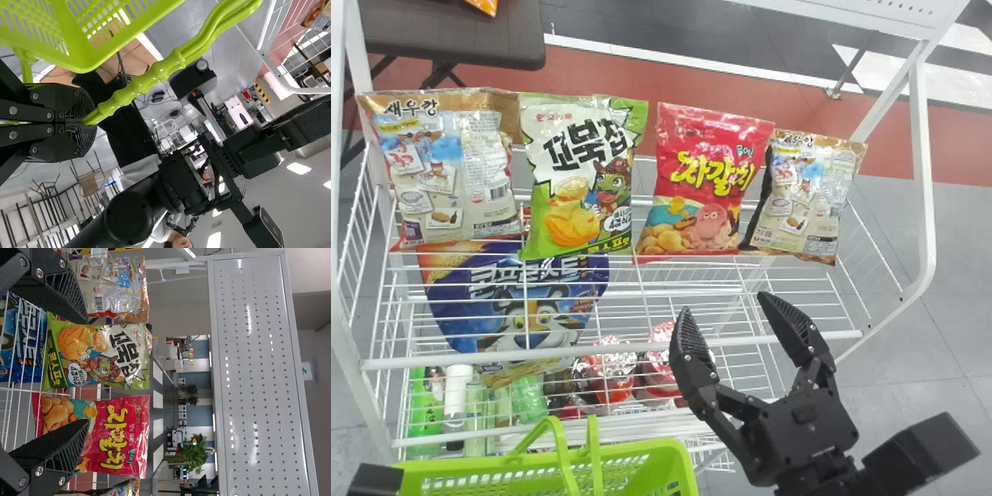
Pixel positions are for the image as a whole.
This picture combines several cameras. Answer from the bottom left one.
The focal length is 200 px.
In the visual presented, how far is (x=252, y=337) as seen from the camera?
0.466 metres

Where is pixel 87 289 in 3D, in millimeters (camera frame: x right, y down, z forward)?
(-179, -181, 452)

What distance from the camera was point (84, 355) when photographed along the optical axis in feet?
1.367

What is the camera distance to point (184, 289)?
5.850ft

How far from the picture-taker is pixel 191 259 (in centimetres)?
51.0

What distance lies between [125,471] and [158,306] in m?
1.684

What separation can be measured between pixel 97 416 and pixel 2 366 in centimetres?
22.3

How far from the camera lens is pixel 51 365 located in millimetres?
399

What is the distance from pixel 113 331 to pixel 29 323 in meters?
0.177

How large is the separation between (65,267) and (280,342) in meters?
0.459

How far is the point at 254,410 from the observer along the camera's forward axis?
43.6 centimetres

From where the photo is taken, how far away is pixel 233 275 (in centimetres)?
49.6

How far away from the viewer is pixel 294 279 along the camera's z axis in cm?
169.3

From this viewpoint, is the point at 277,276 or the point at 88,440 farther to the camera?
the point at 277,276

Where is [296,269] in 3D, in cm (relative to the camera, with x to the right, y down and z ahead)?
(109.2, -86.0, 170.5)

